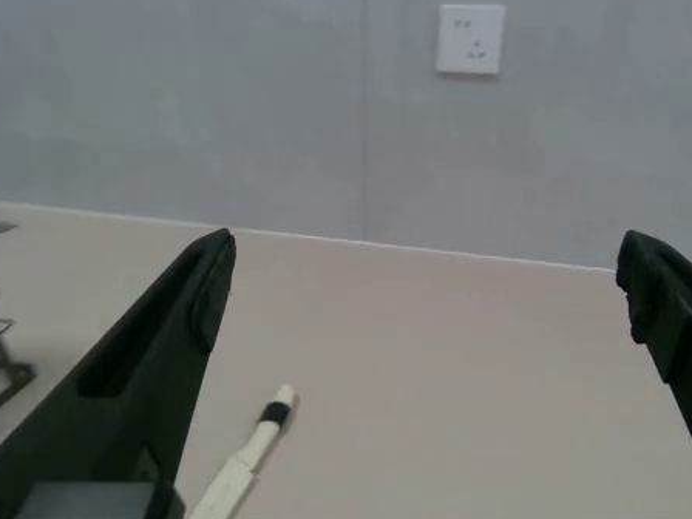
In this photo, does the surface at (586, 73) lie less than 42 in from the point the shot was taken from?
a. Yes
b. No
a
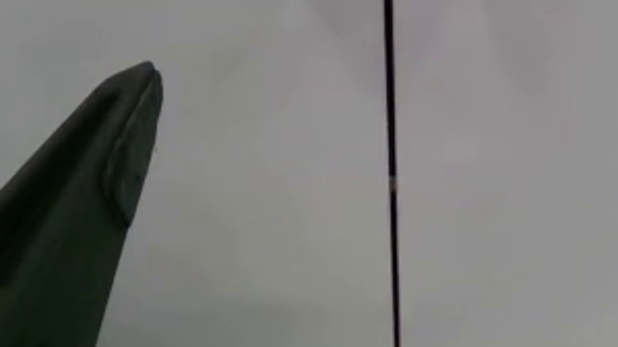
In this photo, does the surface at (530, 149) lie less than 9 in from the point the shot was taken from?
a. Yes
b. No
b
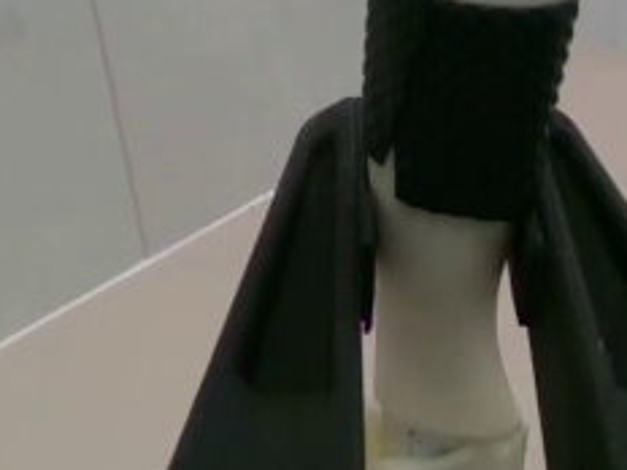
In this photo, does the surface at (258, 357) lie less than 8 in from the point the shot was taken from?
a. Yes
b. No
a
